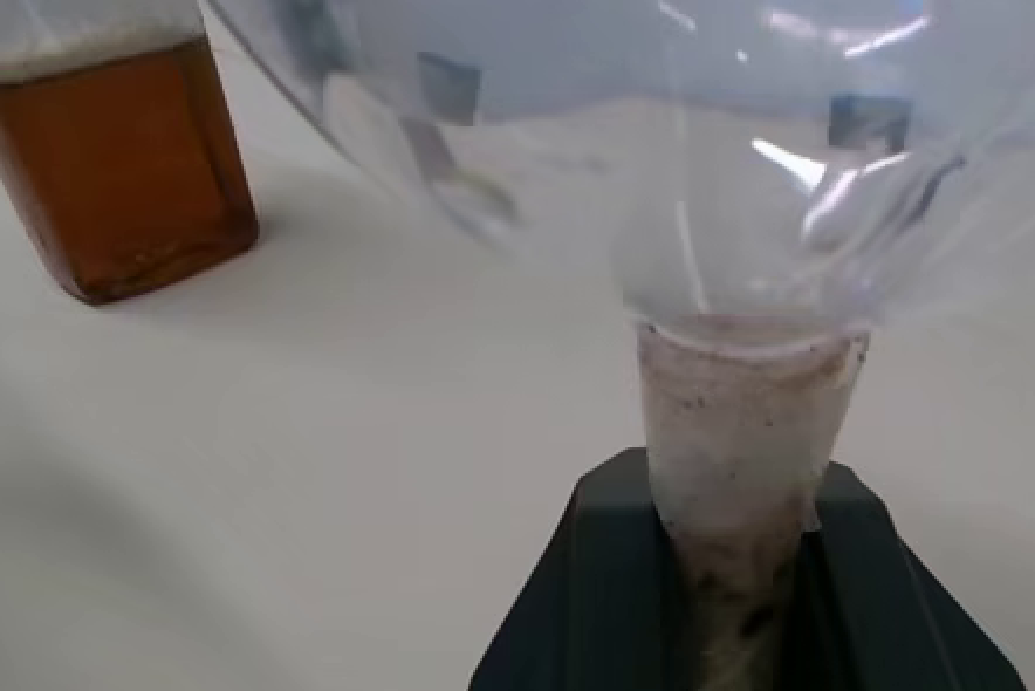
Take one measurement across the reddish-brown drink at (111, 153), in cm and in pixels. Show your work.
Actual size ≈ 6.2 cm
Edge pixels: (5, 186), (229, 118)
Size in pixels = sqrt((229 - 5)^2 + (186 - 118)^2) = 234 px
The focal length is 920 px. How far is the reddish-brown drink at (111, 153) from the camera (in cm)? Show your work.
Distance = focal length * actual size / size in pixels = 920 * 6.2 / 234 = 24.4 cm
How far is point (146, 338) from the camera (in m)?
0.245
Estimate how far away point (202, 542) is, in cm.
17.5
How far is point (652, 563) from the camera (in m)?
0.069
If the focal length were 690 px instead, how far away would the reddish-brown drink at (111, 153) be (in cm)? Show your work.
Distance = focal length * actual size / size in pixels = 690 * 6.2 / 234 = 18.3 cm
